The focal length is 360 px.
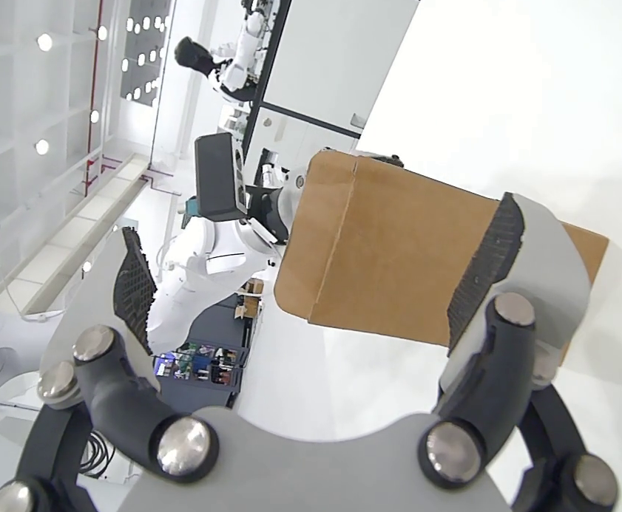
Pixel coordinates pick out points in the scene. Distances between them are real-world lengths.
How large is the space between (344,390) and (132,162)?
6.934m

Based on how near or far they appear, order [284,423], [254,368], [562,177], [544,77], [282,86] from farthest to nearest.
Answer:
[254,368]
[284,423]
[282,86]
[544,77]
[562,177]

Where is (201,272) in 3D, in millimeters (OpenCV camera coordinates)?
(-130, 20, 423)

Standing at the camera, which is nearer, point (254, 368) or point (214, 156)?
point (214, 156)

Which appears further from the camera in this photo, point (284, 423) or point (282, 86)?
point (284, 423)

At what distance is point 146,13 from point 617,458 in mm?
6794

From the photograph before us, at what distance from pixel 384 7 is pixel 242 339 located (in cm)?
461.1

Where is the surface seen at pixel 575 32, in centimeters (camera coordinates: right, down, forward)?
(19.3, -16.2, 22.3)

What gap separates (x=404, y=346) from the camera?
37.4 cm

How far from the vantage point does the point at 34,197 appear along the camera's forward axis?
5169 millimetres

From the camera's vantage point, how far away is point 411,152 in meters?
0.454

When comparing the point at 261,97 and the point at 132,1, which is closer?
the point at 261,97

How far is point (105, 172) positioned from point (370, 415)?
713.9cm

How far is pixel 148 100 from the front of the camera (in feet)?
18.723

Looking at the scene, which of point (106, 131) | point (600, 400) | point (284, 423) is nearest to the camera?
point (600, 400)

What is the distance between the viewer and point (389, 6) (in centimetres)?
73.0

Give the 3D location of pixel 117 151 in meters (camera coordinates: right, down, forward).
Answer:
(-3.412, -1.796, 6.089)

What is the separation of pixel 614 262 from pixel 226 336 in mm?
4960

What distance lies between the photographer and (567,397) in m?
0.197

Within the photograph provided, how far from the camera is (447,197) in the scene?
0.531ft

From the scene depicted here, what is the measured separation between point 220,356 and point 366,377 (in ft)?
16.004

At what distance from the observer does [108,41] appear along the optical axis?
517.0 centimetres

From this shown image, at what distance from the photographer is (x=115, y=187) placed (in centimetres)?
598.4
